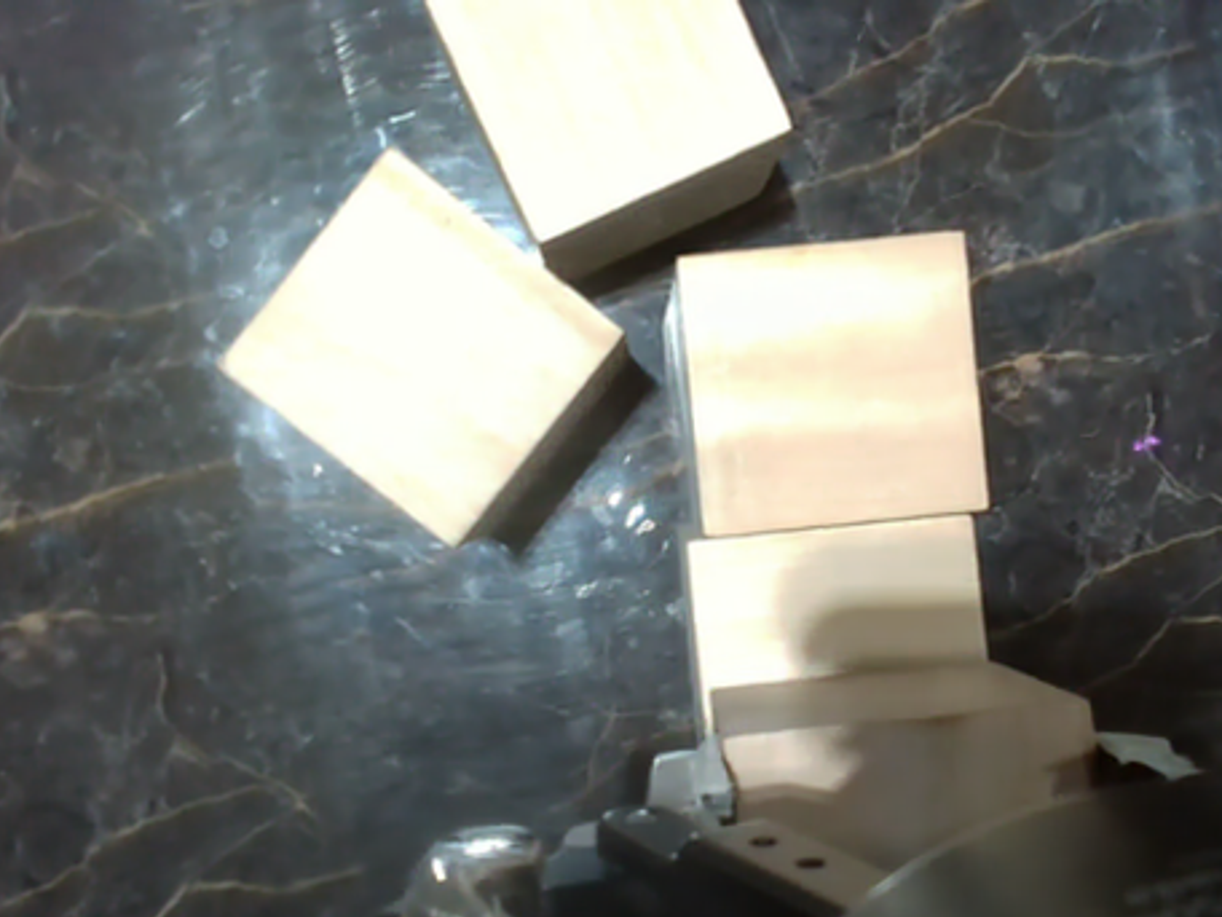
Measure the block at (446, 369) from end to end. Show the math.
Physical span ≈ 6.3 cm
Opposite edges: (304, 257), (550, 451)
Span in the image = sqrt((550 - 304)^2 + (451 - 257)^2) = 313 px
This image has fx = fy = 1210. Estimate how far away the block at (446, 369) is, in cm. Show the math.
Distance = focal length * physical span / span in the image = 1210 * 6.3 / 313 = 24.4 cm
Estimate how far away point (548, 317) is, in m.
0.248
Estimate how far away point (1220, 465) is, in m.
0.313
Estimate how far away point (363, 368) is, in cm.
24.6
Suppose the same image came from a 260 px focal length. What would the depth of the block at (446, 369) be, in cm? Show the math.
Distance = focal length * physical span / span in the image = 260 * 6.3 / 313 = 5.2 cm
